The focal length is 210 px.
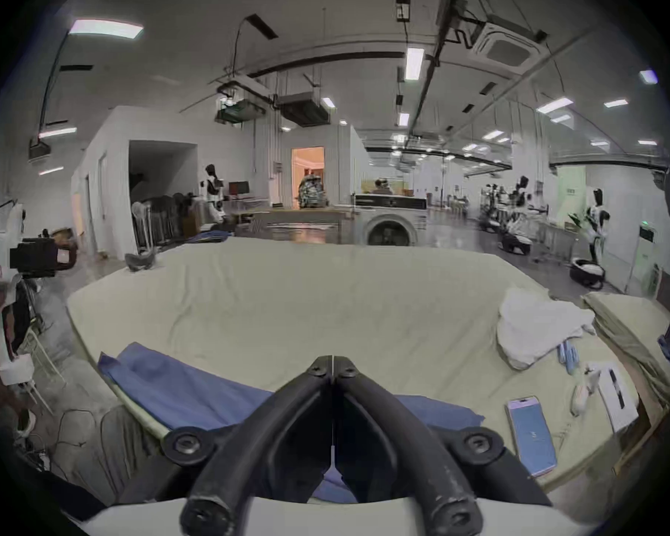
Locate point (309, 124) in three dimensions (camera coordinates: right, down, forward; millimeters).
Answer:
(-788, -4589, 5667)

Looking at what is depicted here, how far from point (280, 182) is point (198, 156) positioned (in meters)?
2.999

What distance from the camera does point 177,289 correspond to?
608mm

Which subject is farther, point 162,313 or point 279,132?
point 279,132

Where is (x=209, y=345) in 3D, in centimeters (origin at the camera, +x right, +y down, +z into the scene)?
(-27.5, 17.1, 38.9)

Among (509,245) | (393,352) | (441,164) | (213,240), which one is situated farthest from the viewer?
(441,164)

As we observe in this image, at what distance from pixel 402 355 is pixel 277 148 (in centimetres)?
725.1

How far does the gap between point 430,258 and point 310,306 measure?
0.666 m

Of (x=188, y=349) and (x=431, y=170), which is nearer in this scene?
(x=188, y=349)

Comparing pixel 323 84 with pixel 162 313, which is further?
pixel 323 84

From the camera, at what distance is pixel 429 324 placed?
0.470 m

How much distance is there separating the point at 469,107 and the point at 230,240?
981.7 centimetres

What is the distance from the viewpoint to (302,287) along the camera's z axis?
0.671 metres

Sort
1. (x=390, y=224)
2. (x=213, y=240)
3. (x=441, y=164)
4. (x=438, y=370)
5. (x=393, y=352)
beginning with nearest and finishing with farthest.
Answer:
(x=438, y=370), (x=393, y=352), (x=213, y=240), (x=390, y=224), (x=441, y=164)

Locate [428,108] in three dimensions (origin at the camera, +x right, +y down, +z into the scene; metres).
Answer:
(3.788, -6.340, 6.281)

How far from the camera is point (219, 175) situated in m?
4.904

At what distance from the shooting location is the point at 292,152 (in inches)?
247.97

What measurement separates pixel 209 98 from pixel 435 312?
7.288 m

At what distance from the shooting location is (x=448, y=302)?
1.852 ft

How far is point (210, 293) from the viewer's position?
60.1 cm

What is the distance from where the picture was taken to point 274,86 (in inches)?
182.06

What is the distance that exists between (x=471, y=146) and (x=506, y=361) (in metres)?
9.372

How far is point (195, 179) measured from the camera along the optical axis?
4.238 metres
